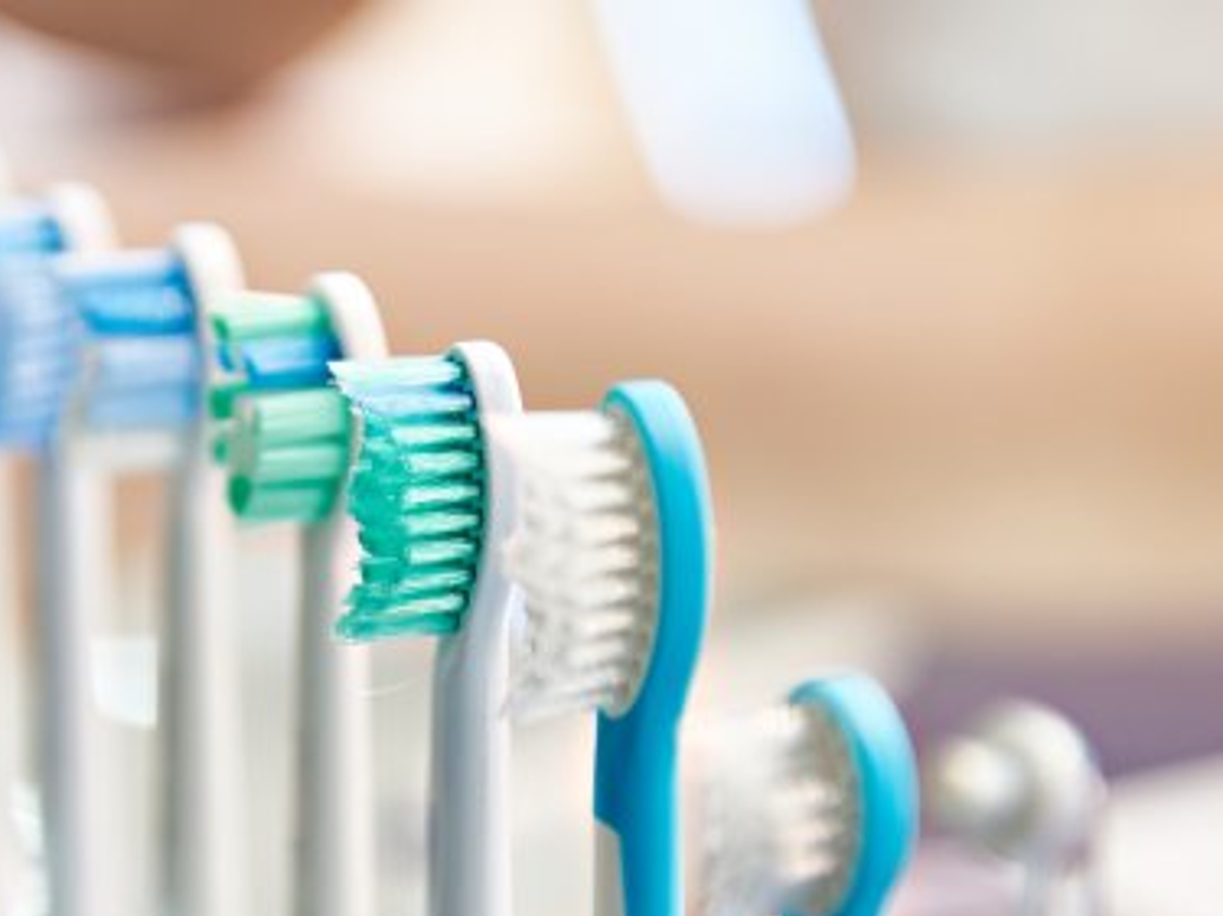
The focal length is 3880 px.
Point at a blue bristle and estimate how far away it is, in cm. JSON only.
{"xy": [14, 327], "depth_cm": 39.6}
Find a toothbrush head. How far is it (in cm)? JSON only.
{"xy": [582, 562], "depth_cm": 29.5}
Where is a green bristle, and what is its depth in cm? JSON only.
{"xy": [415, 497], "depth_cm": 30.9}
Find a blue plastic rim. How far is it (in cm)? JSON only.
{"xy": [660, 754], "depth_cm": 30.2}
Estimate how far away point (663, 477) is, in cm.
29.6
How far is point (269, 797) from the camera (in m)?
0.513
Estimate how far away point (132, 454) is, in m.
0.384
